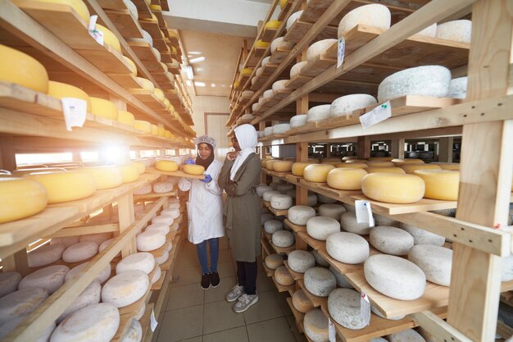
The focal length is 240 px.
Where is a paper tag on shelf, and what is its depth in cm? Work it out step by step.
Position in the image: (74, 111)
Opposite edges: (73, 98), (74, 126)
Size in the image = √((74 − 73)² + (126 − 98)²) = 28 px
True size ≈ 9.6 cm
Distance = focal length × true size / size in the image = 240 × 9.6 / 28 = 82.3 cm
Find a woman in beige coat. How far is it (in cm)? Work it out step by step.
Position in the image: (243, 213)
Opposite edges: (242, 126), (243, 310)
Size in the image = √((243 − 242)² + (310 − 126)²) = 184 px
True size ≈ 164.2 cm
Distance = focal length × true size / size in the image = 240 × 164.2 / 184 = 214.2 cm
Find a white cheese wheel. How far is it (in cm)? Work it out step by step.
Position in the image: (415, 83)
Opposite edges: (378, 89), (450, 77)
Size in the image = √((450 − 378)² + (89 − 77)²) = 73 px
True size ≈ 28.6 cm
Distance = focal length × true size / size in the image = 240 × 28.6 / 73 = 94.0 cm
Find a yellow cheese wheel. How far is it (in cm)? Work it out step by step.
Position in the image: (65, 184)
Opposite edges: (25, 176), (95, 188)
Size in the image = √((95 − 25)² + (188 − 176)²) = 71 px
True size ≈ 25.3 cm
Distance = focal length × true size / size in the image = 240 × 25.3 / 71 = 85.5 cm
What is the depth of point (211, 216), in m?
2.47
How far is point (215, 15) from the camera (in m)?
3.36
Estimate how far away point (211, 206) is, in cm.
245.6
